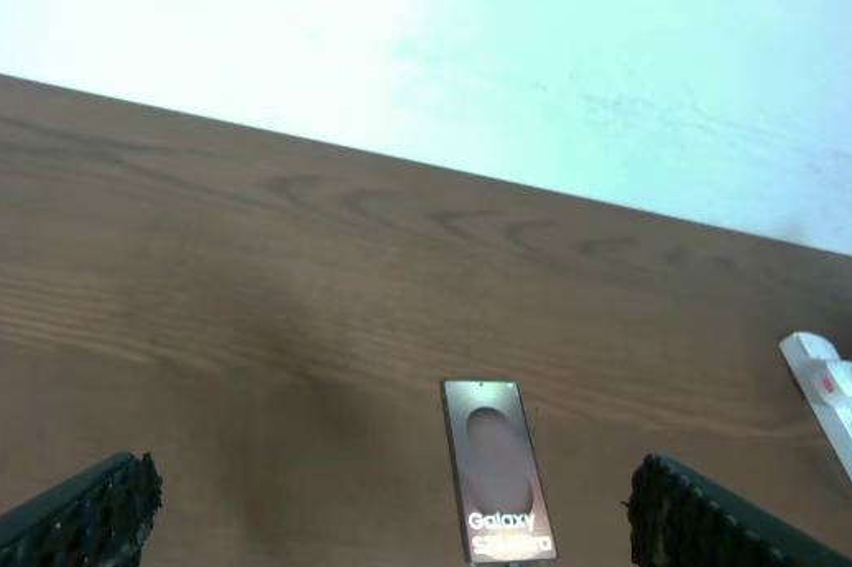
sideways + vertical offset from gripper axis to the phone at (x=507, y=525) 93 mm to the right, 294 mm down
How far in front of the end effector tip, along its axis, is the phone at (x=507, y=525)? 244 mm
